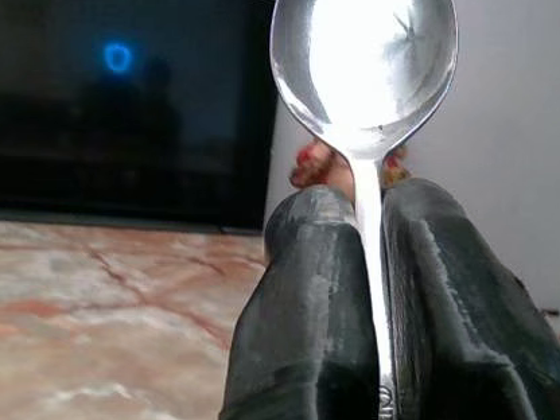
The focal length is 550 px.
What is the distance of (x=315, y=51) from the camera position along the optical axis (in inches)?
4.77

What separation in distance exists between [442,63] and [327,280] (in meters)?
0.07

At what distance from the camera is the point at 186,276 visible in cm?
76.3

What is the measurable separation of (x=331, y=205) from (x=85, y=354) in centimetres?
46.8

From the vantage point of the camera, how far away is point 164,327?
1.891ft

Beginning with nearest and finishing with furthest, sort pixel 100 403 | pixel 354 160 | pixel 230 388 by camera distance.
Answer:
pixel 230 388 → pixel 354 160 → pixel 100 403

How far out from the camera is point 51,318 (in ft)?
1.86

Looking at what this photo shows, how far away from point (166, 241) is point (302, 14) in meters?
0.84

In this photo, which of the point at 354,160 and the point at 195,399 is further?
the point at 195,399

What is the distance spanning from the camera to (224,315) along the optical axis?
62.9cm

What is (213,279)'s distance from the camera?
0.76 metres

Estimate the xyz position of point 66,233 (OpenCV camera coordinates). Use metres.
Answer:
(-0.353, 0.039, 0.906)

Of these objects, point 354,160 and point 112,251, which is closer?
point 354,160

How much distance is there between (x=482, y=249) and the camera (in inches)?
2.87

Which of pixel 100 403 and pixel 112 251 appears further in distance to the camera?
pixel 112 251

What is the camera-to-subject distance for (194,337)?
1.846 feet

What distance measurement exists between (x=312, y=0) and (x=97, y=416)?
37.8cm

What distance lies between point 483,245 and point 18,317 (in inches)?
22.81

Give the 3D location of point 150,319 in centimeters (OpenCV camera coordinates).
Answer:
(-14.1, 12.0, 59.5)

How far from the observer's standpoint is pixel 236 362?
69mm

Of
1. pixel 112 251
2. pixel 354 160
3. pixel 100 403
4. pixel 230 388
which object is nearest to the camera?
pixel 230 388

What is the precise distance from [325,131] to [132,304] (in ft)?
1.82

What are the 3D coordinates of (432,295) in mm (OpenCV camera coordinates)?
(19, 10, 67)
